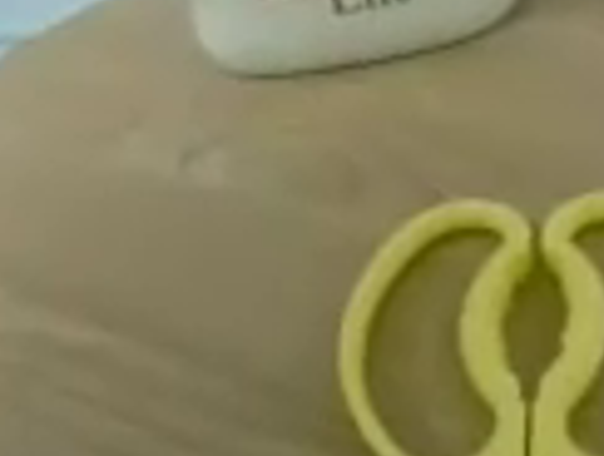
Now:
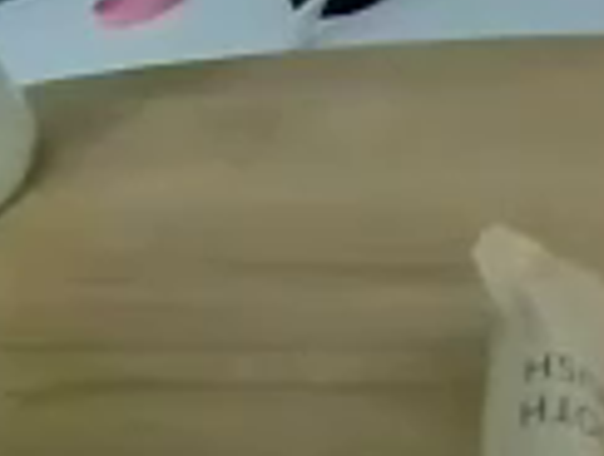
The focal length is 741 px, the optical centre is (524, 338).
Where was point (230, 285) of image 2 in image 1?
out of view
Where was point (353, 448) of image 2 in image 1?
out of view
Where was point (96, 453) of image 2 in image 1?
out of view
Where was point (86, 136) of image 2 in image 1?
out of view
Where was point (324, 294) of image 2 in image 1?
out of view
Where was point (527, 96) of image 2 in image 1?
out of view
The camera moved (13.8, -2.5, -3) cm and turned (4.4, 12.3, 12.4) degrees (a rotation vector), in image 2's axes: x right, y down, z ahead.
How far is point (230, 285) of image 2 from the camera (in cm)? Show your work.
Same point in image 1: out of view, so can't triangulate
Depth ≈ 22.8 cm
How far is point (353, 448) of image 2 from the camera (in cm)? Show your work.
Same point in image 1: out of view, so can't triangulate
Depth ≈ 18.0 cm
